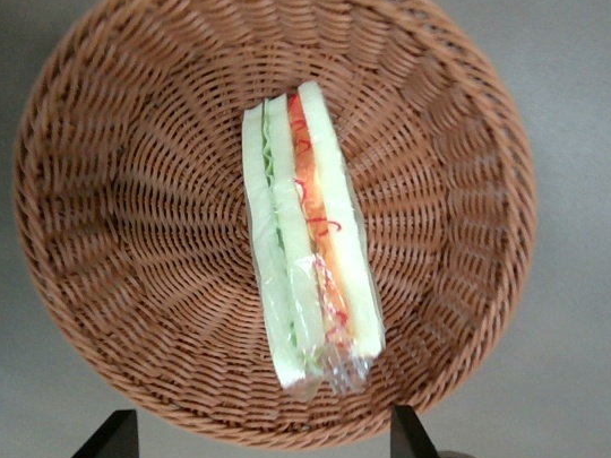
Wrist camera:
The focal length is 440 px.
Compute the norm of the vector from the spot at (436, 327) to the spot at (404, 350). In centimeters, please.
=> around 2.8cm
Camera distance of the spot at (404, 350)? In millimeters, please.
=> around 293mm
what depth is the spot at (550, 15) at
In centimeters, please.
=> around 25.2cm
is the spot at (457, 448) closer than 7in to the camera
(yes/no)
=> no
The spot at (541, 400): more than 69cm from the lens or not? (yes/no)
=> no
